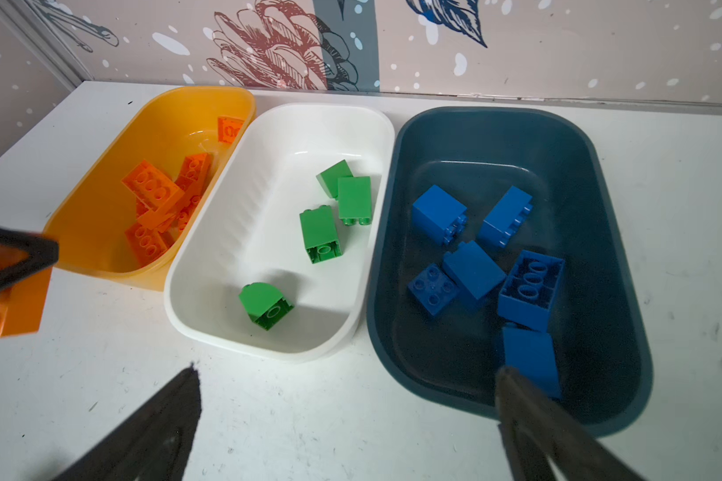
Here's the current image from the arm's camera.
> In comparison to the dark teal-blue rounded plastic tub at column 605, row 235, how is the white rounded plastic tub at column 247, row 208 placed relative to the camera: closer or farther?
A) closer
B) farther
B)
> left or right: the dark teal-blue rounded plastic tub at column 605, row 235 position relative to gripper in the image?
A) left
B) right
B)
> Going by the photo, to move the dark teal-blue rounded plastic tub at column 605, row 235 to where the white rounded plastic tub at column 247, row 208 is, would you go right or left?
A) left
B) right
A)
